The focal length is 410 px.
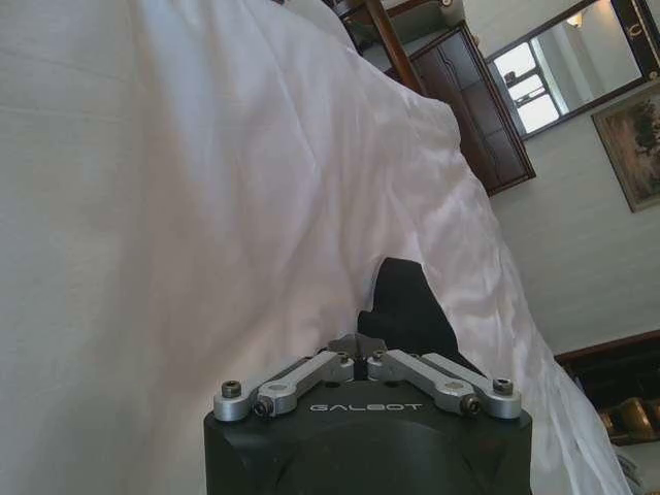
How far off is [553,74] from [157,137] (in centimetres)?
342.5

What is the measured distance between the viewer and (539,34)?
9.367ft

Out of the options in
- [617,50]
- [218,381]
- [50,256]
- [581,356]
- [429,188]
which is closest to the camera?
[50,256]

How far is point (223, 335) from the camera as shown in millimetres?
169

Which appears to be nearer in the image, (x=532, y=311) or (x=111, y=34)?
(x=111, y=34)

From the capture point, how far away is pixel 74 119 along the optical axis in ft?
0.36

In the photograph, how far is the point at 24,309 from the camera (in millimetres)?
89

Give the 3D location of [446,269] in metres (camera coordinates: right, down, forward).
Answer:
(0.157, 0.023, 0.561)

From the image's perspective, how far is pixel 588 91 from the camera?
2853 millimetres

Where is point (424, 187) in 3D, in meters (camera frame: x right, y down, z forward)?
(0.138, -0.098, 0.609)

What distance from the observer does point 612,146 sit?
114.80 inches

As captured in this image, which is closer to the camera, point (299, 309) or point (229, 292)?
point (229, 292)

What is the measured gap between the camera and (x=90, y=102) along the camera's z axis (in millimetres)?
117

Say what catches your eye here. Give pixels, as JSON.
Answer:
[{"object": "black sleeve", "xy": [407, 304]}]

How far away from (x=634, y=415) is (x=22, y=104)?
2.80m

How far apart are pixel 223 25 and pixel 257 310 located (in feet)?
0.51

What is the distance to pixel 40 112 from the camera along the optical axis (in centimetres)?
10.2

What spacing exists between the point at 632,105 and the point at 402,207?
3257 millimetres
